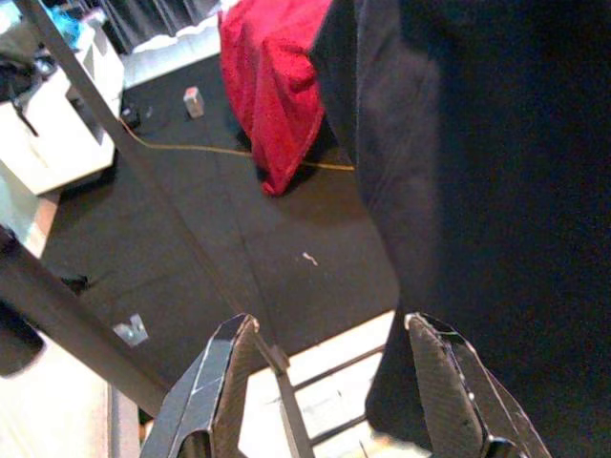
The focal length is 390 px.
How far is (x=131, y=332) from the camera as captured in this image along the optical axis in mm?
1089

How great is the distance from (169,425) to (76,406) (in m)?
0.690

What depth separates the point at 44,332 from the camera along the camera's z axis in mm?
153

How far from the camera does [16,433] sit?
1.961 feet

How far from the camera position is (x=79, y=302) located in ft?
0.545

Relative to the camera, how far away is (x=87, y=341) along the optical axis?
165mm

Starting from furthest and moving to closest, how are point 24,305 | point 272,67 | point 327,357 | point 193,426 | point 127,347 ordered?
point 272,67 → point 327,357 → point 127,347 → point 24,305 → point 193,426

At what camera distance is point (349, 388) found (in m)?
0.876

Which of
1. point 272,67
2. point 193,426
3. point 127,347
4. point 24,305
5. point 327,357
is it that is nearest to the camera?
point 193,426

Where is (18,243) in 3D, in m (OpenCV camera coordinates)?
(-0.109, 0.004, 0.145)

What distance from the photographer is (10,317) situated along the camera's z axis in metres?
0.145

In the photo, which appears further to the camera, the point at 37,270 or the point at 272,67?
the point at 272,67

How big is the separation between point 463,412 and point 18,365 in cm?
16.6

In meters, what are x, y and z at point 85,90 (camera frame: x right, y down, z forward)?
(-0.239, -0.154, 0.410)

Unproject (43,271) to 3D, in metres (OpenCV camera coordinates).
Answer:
(-0.104, 0.015, 0.151)

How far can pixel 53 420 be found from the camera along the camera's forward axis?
0.603 metres

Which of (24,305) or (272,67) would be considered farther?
(272,67)

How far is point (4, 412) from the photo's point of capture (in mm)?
627

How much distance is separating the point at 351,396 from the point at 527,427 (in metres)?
0.862

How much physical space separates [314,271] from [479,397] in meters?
1.041

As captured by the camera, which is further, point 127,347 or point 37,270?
point 127,347
